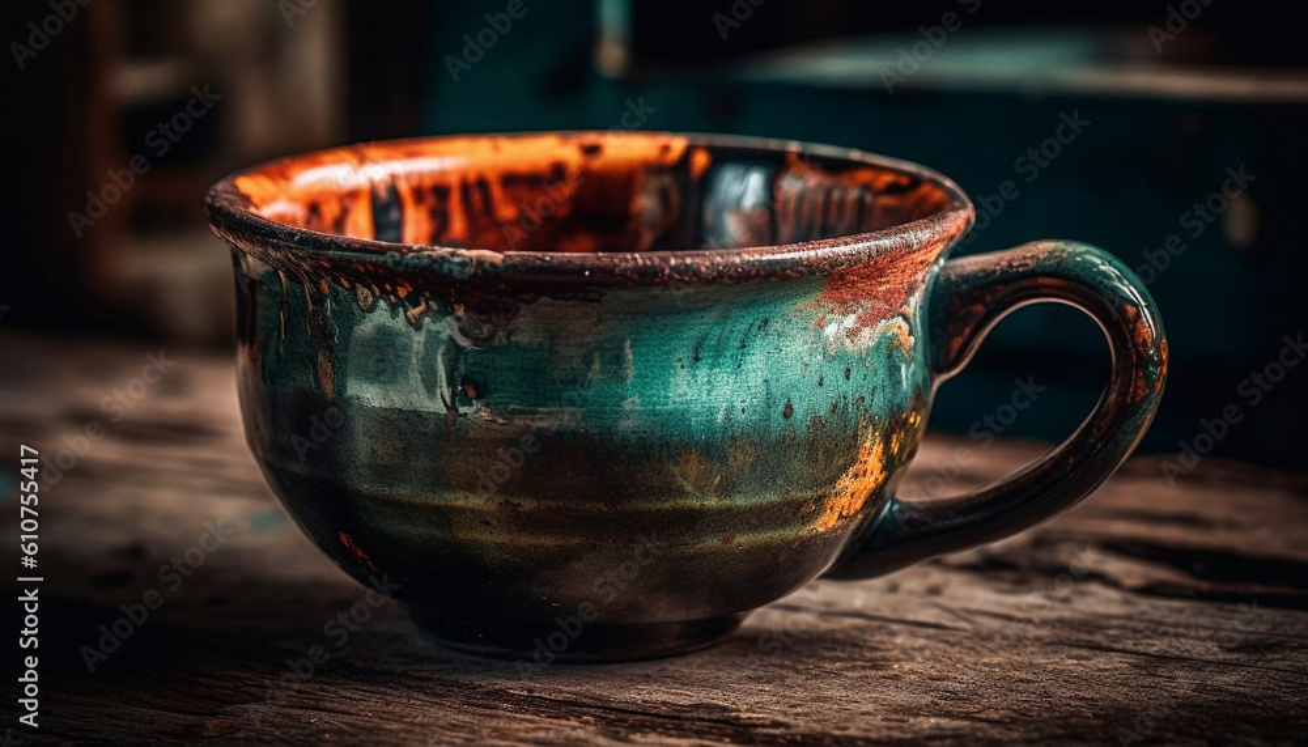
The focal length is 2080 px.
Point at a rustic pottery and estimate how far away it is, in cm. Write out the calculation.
Pixel: (631, 374)
Edges: (238, 361), (1160, 381)
Apparent span = sqrt((1160 - 238)^2 + (381 - 361)^2) = 922 px
True span ≈ 13.6 cm
Distance from the camera = focal length * true span / apparent span = 2080 * 13.6 / 922 = 30.7 cm
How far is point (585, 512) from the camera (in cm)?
29.8
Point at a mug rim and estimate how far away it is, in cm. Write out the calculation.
Pixel: (601, 266)
Edges: (213, 229), (972, 219)
Apparent span = sqrt((972 - 213)^2 + (229 - 219)^2) = 759 px
True span ≈ 10.7 cm
Distance from the camera = focal length * true span / apparent span = 2080 * 10.7 / 759 = 29.3 cm
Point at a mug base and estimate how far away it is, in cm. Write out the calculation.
Pixel: (577, 639)
Edges: (415, 620), (734, 631)
Apparent span = sqrt((734 - 415)^2 + (631 - 620)^2) = 319 px
True span ≈ 5.0 cm
Distance from the camera = focal length * true span / apparent span = 2080 * 5.0 / 319 = 32.6 cm
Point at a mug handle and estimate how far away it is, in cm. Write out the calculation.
Pixel: (1070, 461)
Edges: (871, 576), (1115, 259)
Apparent span = sqrt((1115 - 871)^2 + (576 - 259)^2) = 400 px
True span ≈ 6.2 cm
Distance from the camera = focal length * true span / apparent span = 2080 * 6.2 / 400 = 32.2 cm
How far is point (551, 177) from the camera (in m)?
0.379
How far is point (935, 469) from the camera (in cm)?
42.2
